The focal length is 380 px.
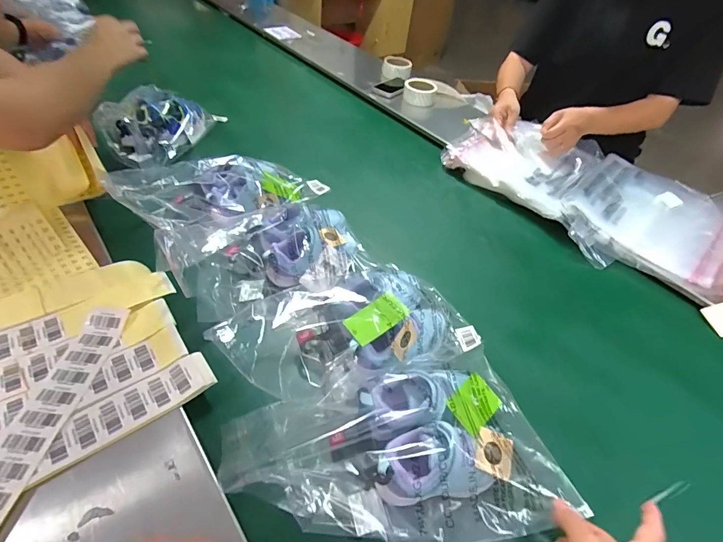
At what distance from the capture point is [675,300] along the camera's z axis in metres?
0.66

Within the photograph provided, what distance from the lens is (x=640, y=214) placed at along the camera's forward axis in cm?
75.0

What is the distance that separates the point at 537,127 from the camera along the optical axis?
2.961 ft

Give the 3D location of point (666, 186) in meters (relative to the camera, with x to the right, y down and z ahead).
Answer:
(0.633, -0.175, 0.795)

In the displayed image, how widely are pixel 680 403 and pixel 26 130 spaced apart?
3.068 ft

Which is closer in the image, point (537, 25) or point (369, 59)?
point (537, 25)

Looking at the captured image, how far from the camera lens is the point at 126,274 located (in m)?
0.55

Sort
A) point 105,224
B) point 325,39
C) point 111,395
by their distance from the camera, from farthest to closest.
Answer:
point 325,39 > point 105,224 > point 111,395

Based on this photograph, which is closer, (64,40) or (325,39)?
(64,40)

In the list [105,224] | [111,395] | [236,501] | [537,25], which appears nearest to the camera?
[236,501]

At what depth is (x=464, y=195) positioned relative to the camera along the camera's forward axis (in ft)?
2.77

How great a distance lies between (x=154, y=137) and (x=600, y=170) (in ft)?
3.13

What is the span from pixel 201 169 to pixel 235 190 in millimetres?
79

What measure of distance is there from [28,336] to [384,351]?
17.24 inches

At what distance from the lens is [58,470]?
0.38 meters

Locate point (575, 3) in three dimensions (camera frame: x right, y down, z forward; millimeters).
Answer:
(529, -661, 949)

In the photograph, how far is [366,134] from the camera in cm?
103.2

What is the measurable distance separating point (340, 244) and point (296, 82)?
83.2 cm

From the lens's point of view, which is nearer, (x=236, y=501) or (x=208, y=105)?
(x=236, y=501)

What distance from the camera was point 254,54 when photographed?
1.24 meters

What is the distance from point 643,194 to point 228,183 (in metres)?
0.82

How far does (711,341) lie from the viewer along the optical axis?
61.3cm

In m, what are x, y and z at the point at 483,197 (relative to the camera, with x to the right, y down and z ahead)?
(0.266, -0.161, 0.837)
